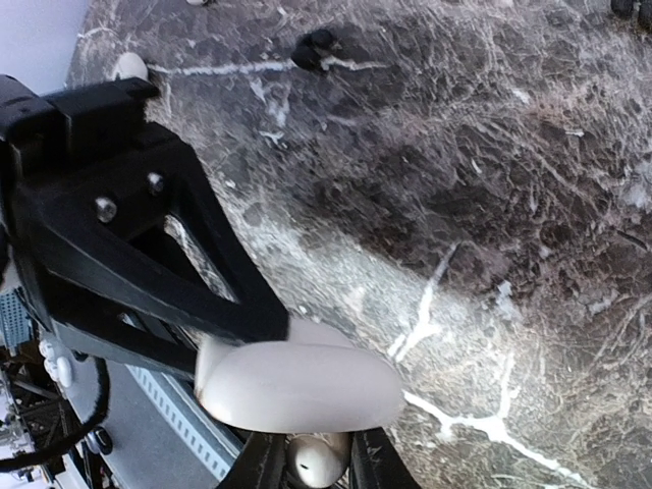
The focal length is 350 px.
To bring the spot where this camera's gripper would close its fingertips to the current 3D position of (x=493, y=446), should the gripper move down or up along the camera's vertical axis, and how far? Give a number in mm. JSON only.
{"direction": "down", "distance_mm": 56}

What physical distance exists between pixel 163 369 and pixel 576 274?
0.170m

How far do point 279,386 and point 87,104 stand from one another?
96mm

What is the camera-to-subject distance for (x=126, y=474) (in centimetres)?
44.0

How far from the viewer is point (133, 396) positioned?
1.162 feet

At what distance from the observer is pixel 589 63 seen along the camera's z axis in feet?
0.355

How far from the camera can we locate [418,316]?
16.8 centimetres

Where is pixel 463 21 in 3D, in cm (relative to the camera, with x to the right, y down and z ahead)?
(7.2, -11.0, 13.7)

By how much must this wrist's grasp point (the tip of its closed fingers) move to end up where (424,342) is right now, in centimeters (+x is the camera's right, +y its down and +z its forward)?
(5.5, -0.3, 7.4)

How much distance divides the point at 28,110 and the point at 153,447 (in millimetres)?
420

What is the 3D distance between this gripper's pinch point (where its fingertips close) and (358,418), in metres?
0.022

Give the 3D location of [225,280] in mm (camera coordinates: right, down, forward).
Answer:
(-28, 11, 105)

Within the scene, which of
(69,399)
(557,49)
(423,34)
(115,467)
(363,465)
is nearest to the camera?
(363,465)

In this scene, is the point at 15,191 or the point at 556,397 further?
the point at 556,397

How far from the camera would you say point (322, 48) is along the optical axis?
17.6 centimetres

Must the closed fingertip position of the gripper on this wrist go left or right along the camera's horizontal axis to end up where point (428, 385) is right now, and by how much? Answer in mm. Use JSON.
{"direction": "right", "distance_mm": 59}

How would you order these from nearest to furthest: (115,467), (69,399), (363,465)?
1. (363,465)
2. (115,467)
3. (69,399)

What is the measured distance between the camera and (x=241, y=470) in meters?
0.062

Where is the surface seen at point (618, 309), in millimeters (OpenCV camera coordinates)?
(135, 28, 114)

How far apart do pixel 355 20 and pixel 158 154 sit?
0.442 ft

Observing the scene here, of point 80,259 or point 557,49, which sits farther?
point 557,49

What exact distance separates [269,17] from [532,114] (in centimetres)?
17.3

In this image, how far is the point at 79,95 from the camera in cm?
8.6

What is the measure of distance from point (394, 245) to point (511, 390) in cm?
9.6

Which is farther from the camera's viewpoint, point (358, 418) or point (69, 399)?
point (69, 399)

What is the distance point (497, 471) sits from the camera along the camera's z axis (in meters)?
0.147

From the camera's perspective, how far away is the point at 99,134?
0.296ft
